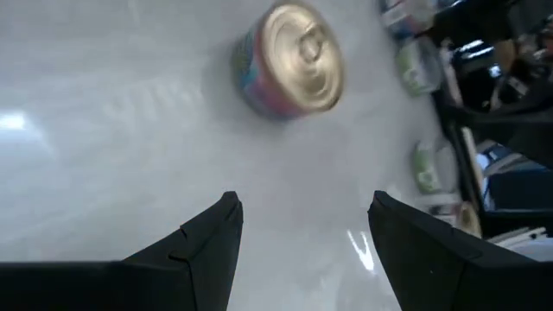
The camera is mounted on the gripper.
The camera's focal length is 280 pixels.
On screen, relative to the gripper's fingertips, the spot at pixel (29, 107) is higher.
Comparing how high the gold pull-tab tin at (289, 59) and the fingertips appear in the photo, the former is higher.
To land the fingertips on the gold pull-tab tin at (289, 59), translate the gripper 0.3 cm to the left, 5.4 cm up and 11.4 cm forward.
